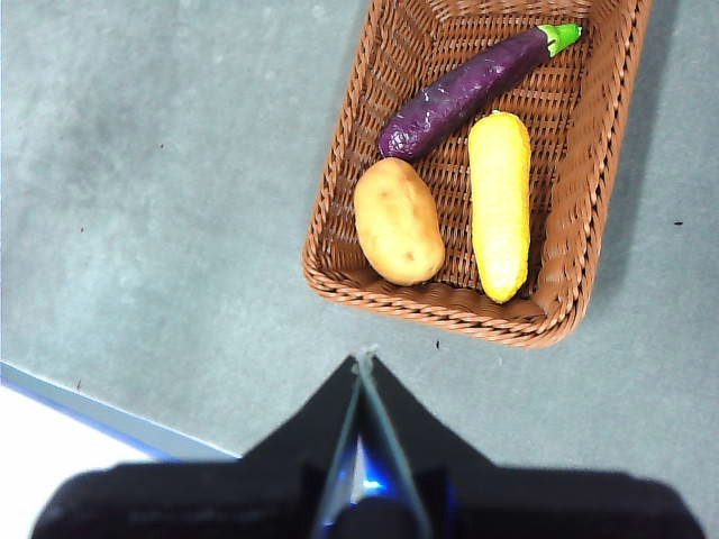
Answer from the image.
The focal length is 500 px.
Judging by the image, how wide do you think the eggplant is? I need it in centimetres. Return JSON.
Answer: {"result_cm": 3.2}
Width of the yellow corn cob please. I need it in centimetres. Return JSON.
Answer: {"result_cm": 3.7}
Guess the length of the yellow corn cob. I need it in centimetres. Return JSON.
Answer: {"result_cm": 13.0}
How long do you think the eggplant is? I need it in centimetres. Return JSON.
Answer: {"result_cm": 15.2}
